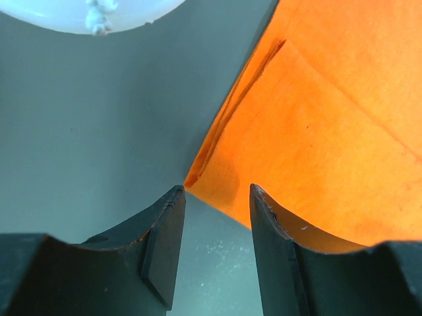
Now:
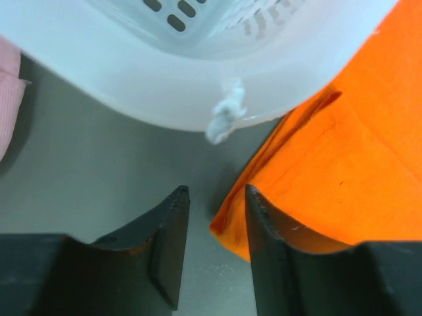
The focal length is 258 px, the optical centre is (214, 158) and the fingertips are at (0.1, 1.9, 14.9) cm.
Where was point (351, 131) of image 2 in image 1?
[302, 76]
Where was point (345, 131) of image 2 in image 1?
[298, 75]
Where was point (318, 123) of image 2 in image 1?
[271, 72]
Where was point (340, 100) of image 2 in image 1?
[286, 47]
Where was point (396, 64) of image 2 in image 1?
[336, 15]
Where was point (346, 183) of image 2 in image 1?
[312, 126]
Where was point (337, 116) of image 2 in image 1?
[288, 63]
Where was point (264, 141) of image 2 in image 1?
[225, 99]
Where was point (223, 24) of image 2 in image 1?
out of view
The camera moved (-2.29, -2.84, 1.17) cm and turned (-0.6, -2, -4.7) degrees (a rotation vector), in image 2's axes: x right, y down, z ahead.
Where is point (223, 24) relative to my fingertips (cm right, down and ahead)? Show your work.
Match in image 1: out of view, so can't triangulate
Depth ≈ 13.7 cm
Right of the camera = (x - centre x) * depth / focal length = (223 - 214) * 13.7 / 258 = 0.5 cm
Down from the camera = (y - centre y) * depth / focal length = (24 - 158) * 13.7 / 258 = -7.1 cm
From the fingertips = (right, down, depth) - fingertips = (0.5, -7.1, 13.7) - (0.1, 1.9, 14.9) = (0.4, -9.0, -1.2) cm
Is that point where the fingertips would close? no
